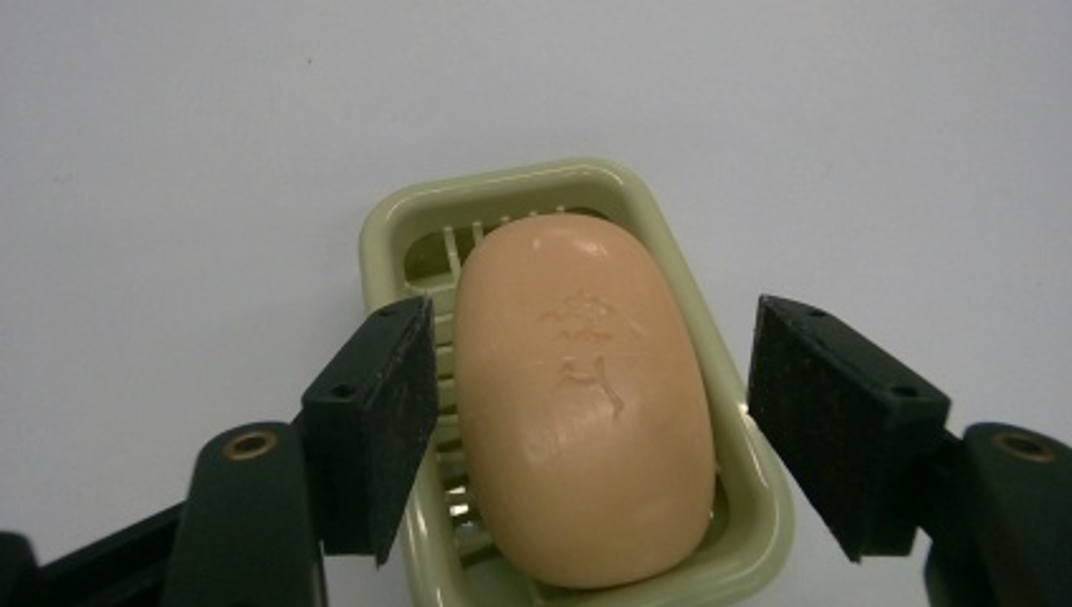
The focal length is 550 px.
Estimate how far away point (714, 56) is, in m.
0.239
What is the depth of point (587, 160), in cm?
16.5
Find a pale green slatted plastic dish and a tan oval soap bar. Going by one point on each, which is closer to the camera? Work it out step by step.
Pale green slatted plastic dish: at (426, 226), depth: about 15.8 cm
Tan oval soap bar: at (582, 403), depth: about 11.1 cm
Comparison: 11.1 < 15.8
Answer: tan oval soap bar
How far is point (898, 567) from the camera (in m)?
0.142
